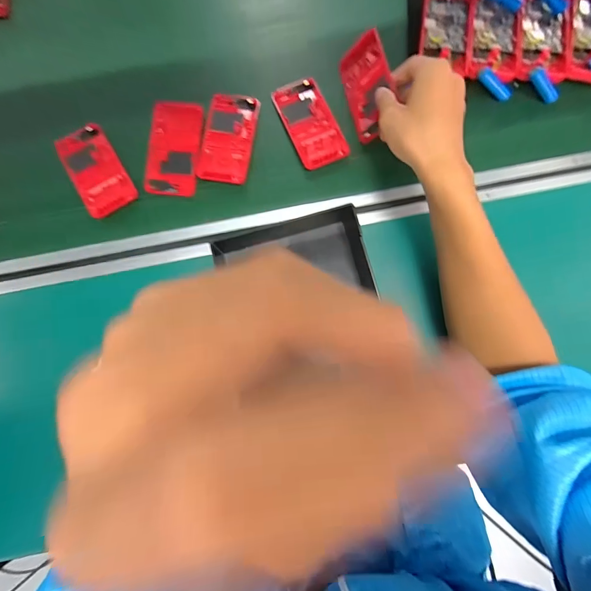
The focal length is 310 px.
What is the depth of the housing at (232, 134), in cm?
40.0
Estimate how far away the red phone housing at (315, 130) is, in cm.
40.2
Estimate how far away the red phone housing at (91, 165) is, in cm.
39.4
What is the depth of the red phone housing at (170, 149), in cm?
40.0
